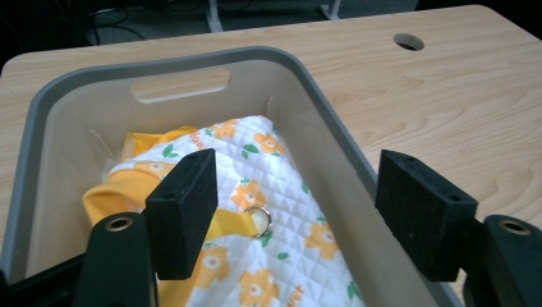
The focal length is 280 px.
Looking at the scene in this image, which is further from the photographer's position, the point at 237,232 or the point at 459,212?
the point at 237,232

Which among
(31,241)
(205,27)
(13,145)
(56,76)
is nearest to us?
(31,241)

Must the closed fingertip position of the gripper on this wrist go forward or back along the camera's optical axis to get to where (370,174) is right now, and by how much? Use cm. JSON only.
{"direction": "forward", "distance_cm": 5.7}

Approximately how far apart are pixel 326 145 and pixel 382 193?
4.50 inches

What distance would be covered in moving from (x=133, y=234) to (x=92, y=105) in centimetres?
19.9

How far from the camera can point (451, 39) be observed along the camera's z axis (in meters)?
0.459

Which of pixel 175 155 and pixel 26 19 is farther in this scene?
pixel 26 19

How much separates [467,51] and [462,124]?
0.180 metres

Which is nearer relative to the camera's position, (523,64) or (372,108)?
(372,108)

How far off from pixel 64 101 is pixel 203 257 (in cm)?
15.0

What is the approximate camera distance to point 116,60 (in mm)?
346

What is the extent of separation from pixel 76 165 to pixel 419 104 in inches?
14.70

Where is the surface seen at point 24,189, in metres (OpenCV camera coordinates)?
(-0.131, 0.019, 0.146)

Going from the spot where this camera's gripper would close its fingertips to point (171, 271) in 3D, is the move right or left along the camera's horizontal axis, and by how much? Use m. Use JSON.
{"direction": "left", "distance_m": 0.035}

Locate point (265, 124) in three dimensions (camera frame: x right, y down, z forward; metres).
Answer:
(-0.005, -0.026, 0.252)

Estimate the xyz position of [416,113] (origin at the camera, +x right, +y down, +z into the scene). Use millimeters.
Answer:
(178, -50, 340)

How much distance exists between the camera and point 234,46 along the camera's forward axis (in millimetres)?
386

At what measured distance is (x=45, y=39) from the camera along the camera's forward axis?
3.658ft

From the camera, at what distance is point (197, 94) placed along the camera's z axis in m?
0.250

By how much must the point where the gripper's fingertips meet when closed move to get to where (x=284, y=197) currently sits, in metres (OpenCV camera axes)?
(0.001, 0.026, 0.101)

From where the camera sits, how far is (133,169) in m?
0.191

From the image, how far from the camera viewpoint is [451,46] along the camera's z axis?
1.457 ft

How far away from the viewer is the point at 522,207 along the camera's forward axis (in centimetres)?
27.3

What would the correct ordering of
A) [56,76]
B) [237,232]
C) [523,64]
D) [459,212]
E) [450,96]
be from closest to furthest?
[459,212]
[237,232]
[56,76]
[450,96]
[523,64]

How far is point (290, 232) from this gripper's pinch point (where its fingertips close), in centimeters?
10.1

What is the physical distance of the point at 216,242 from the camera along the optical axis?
0.186 m

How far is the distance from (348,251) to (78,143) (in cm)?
22.4
